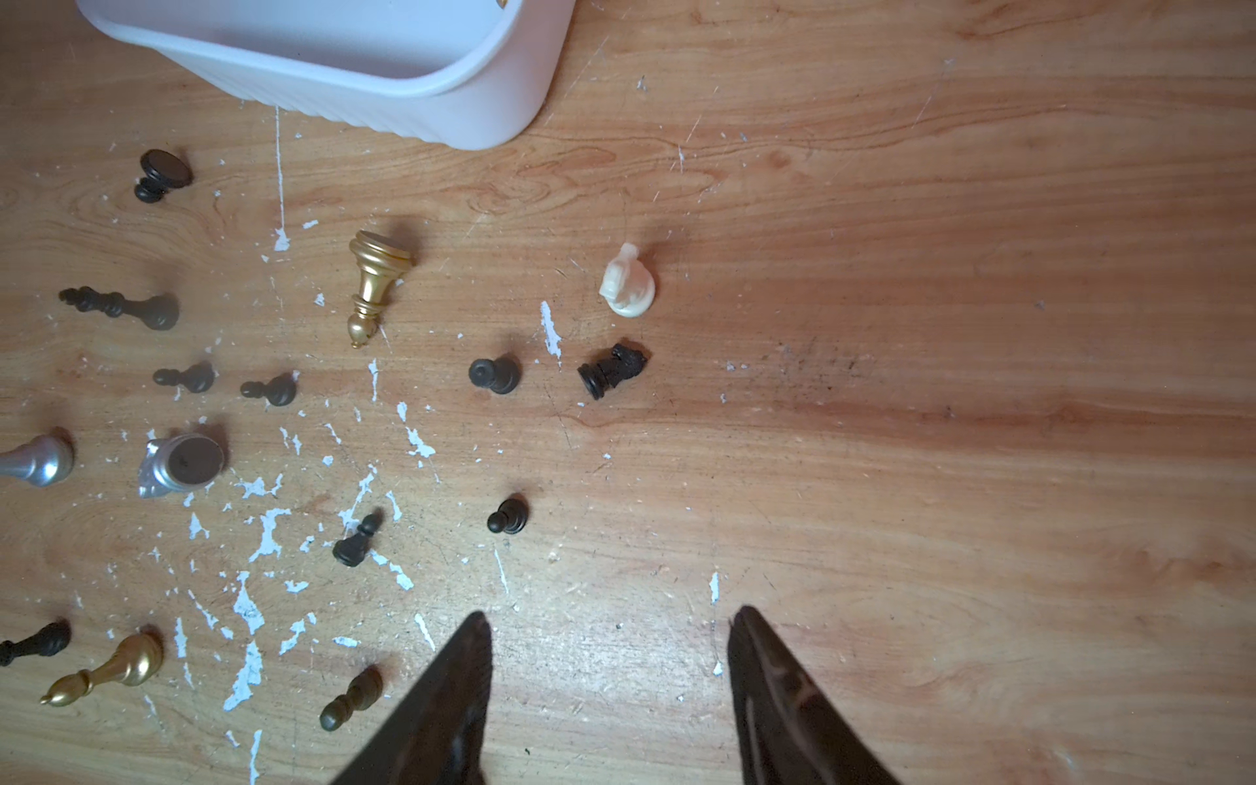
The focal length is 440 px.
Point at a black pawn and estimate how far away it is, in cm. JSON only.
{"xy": [167, 173], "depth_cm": 26.2}
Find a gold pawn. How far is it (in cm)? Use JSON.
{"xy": [386, 263], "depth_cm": 22.1}
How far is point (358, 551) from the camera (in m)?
0.229
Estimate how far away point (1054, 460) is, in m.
0.185
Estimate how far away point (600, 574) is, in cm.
21.5
